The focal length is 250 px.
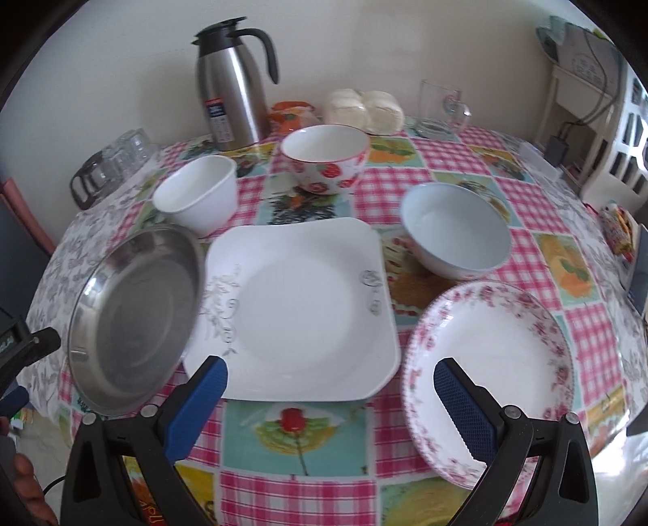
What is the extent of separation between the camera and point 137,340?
0.698ft

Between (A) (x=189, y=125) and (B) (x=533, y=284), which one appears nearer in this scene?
(B) (x=533, y=284)

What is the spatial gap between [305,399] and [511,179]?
1.532ft

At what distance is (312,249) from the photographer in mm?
244

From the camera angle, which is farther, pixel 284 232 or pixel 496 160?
pixel 496 160

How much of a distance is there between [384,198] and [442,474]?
30.1 centimetres

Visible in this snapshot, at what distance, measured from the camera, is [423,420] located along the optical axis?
15.6 centimetres

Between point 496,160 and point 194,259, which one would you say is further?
point 496,160

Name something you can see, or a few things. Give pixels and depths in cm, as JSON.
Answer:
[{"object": "steel flask", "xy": [230, 87], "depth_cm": 31.1}, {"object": "square white plate", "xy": [299, 307], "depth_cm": 21.9}, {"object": "floral plate", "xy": [498, 364], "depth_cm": 17.6}]

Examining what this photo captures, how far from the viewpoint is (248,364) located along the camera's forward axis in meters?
0.19

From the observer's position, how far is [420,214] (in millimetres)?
235

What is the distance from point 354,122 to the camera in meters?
0.37

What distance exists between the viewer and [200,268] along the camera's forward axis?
216 mm

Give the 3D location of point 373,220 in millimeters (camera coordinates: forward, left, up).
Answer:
(279, -52, 75)

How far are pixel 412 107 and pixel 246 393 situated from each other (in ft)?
2.17

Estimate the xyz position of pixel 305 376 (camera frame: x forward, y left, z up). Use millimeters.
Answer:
(180, 18, -70)

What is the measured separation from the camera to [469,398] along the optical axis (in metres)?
0.07

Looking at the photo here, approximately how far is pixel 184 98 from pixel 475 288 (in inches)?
28.70
